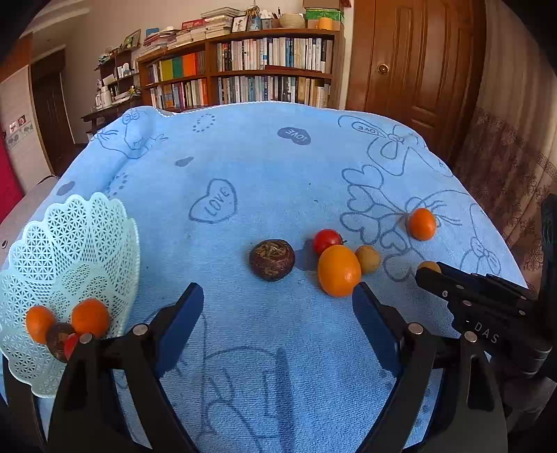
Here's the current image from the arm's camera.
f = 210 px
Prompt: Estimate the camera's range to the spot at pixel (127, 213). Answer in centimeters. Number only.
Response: 22.9

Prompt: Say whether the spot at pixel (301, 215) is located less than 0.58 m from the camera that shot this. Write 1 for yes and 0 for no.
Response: 1

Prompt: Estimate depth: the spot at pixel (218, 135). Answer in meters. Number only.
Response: 0.381

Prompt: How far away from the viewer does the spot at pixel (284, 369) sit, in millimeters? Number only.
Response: 130

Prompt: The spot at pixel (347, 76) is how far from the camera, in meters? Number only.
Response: 1.021

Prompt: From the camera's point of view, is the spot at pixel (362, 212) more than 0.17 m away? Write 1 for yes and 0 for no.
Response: 1

